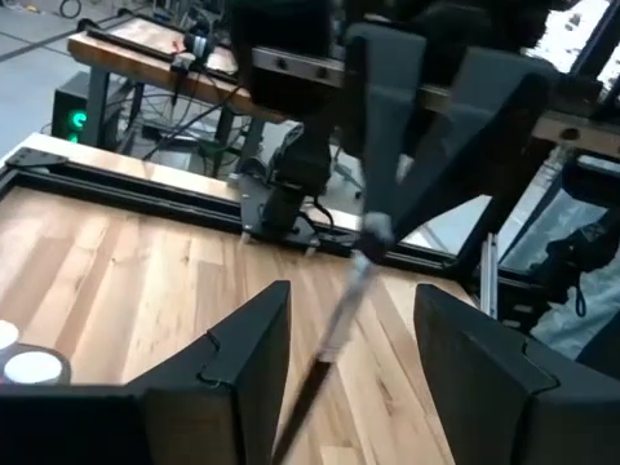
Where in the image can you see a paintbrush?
(337, 322)

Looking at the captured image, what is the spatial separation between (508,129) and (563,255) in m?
0.80

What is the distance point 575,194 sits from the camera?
18.1 cm

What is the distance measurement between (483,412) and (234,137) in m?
2.90

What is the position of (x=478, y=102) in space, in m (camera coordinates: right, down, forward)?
(0.059, -0.045, 0.145)

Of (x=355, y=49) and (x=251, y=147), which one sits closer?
(x=355, y=49)

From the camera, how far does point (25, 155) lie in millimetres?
588

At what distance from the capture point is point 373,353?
522 millimetres

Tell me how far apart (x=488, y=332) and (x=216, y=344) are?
49mm

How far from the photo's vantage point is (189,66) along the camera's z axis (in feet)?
4.97

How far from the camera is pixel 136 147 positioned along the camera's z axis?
2.37 m

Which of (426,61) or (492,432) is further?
(426,61)

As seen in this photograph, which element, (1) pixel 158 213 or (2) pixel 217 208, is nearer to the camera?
(1) pixel 158 213

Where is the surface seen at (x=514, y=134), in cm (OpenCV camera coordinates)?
(7.5, -3.6, 15.2)

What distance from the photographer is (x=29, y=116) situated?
272.9cm

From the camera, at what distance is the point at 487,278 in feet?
2.39

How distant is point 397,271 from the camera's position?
74.1cm

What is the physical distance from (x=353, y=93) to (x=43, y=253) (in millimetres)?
440
